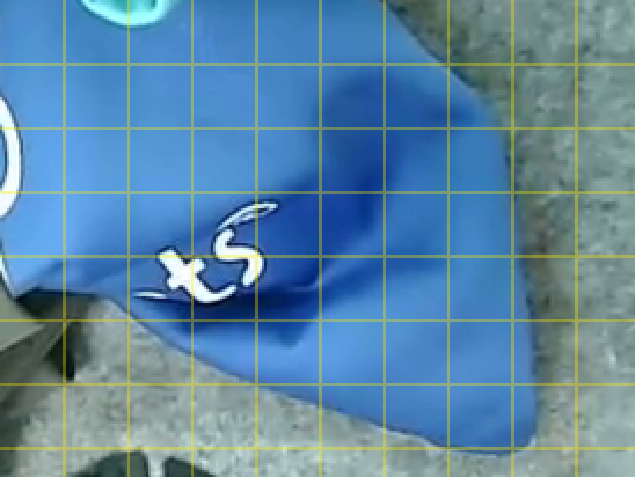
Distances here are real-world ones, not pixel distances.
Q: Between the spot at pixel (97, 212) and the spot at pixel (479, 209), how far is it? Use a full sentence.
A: The vector from the spot at pixel (479, 209) to the spot at pixel (97, 212) has a length of 6.8 centimeters.
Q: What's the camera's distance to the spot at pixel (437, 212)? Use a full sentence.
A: The z-distance from the camera to the spot at pixel (437, 212) is 20.6 centimeters.
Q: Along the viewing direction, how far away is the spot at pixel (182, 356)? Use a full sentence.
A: The spot at pixel (182, 356) has a depth from the camera of 24.1 centimeters.
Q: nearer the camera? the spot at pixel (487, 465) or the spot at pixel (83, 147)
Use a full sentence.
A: Between the spot at pixel (487, 465) and the spot at pixel (83, 147), the one that comes first in depth is the spot at pixel (83, 147).
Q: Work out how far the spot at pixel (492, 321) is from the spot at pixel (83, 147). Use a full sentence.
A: Between the spot at pixel (492, 321) and the spot at pixel (83, 147), the distance is 7.9 centimeters.
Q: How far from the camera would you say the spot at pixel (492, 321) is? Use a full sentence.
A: The photo places the spot at pixel (492, 321) at a depth of 20.5 centimeters.
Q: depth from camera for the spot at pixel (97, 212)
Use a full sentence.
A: The camera depth at the spot at pixel (97, 212) is 19.3 centimeters.
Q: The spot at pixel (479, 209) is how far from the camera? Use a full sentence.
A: In camera coordinates, the spot at pixel (479, 209) has a depth of 20.4 centimeters.
